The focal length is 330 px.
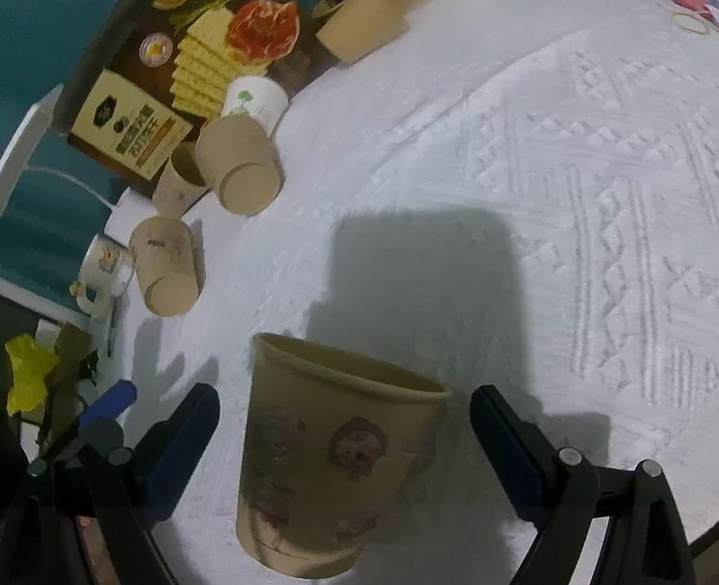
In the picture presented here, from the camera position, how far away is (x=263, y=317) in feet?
0.741

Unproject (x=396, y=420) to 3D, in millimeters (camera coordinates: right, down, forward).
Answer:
(11, 38, 93)

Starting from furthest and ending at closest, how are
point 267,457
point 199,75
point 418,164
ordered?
point 199,75 > point 418,164 > point 267,457

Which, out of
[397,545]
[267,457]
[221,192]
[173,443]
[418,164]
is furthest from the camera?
[221,192]

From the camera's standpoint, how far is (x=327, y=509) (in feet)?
0.294

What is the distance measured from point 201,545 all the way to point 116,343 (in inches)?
15.44

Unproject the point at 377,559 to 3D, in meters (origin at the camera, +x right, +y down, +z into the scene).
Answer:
(0.010, 0.124, 0.118)

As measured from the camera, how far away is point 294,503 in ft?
0.294

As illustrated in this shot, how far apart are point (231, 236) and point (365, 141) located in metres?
0.157

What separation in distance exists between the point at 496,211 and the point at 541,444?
112 millimetres

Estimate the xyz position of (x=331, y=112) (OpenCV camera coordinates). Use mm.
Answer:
(-24, -170, 281)

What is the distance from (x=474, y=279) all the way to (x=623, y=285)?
0.070m

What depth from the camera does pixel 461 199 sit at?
16.5 centimetres

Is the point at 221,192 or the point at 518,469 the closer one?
the point at 518,469

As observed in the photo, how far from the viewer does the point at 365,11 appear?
0.247 metres

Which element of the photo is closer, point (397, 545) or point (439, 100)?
point (397, 545)

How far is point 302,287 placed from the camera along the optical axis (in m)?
0.213

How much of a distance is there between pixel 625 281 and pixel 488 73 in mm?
170

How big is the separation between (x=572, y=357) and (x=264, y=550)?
0.450 ft

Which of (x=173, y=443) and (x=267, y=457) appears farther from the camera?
(x=267, y=457)

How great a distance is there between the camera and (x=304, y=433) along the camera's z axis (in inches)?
3.54

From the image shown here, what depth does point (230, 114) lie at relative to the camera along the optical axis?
0.888 ft

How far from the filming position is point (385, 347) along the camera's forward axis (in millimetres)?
161
